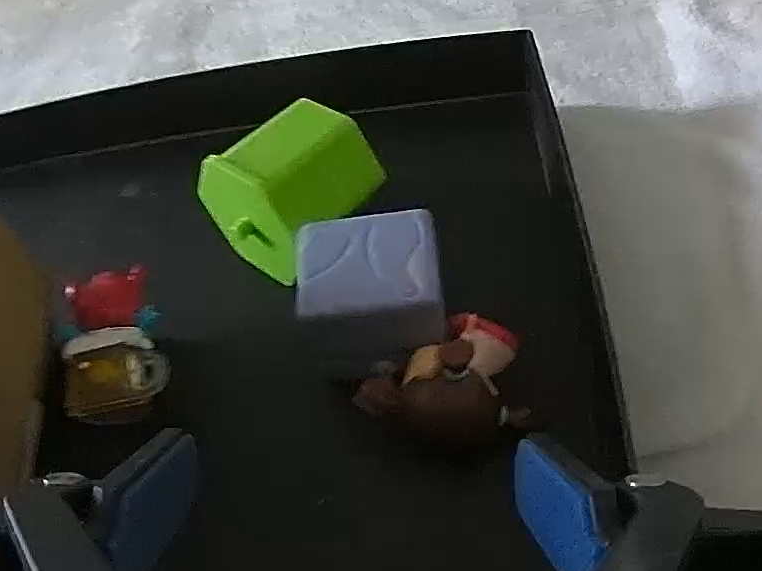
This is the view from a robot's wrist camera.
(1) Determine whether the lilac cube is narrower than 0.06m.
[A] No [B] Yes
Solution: B
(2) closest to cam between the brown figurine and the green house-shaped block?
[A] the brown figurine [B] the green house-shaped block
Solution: A
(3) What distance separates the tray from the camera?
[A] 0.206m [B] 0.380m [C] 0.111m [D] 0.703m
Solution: A
